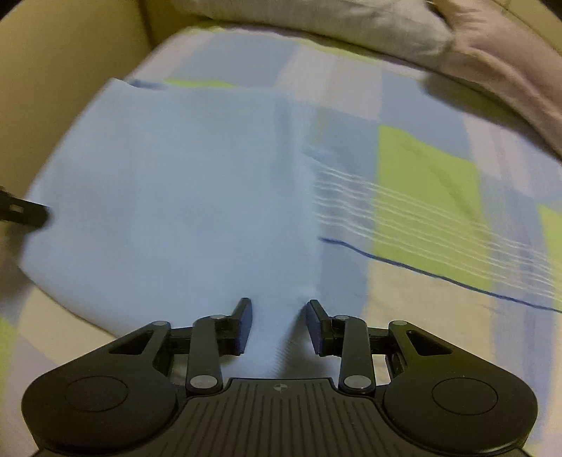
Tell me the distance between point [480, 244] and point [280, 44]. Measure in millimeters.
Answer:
Around 374 mm, point to point.
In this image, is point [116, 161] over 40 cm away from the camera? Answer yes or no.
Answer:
No.
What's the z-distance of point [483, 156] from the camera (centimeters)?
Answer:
It's roughly 24.3 cm from the lens.
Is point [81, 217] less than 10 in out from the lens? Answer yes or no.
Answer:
Yes.
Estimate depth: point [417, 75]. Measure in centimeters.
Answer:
Point [417, 75] sits about 30.5 cm away.
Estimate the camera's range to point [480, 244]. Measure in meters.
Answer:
Roughly 0.195 m from the viewpoint.
